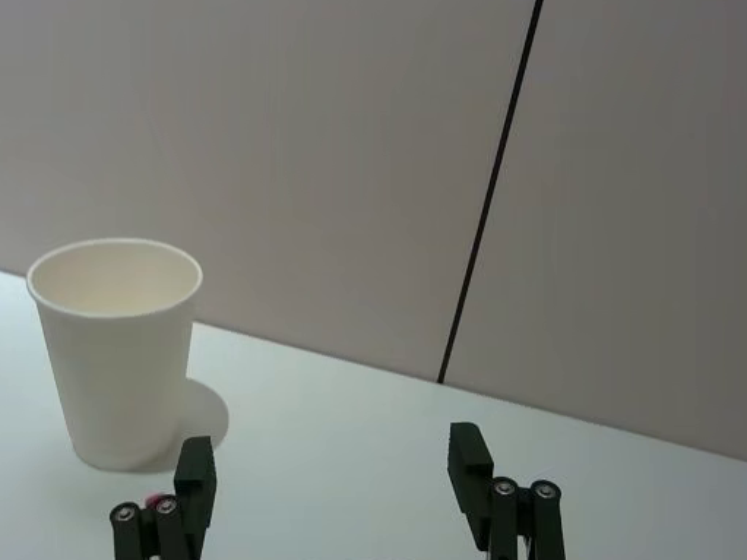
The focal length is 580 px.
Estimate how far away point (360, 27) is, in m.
0.356
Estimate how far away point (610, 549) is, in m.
0.337
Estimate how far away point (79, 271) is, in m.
0.333
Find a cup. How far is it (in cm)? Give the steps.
Location: (114, 297)
Endpoints: (103, 238), (162, 451)
Apparent size = √((162 - 103)² + (451 - 238)²) = 221 px
Actual size ≈ 13.1 cm
Distance = focal length × actual size / apparent size = 580 × 13.1 / 221 = 34.4 cm
